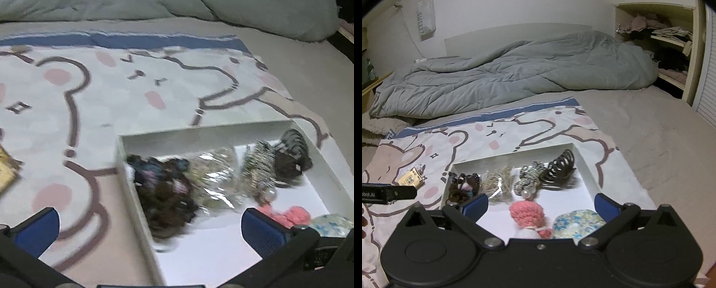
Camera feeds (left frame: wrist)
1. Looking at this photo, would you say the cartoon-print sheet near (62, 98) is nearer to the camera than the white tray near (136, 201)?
No.
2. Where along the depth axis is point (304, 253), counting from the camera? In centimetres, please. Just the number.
7.9
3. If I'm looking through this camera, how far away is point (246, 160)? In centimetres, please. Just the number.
38.5
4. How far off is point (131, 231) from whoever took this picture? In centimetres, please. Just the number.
29.4
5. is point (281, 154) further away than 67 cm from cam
No.
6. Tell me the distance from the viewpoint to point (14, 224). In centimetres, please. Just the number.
24.9
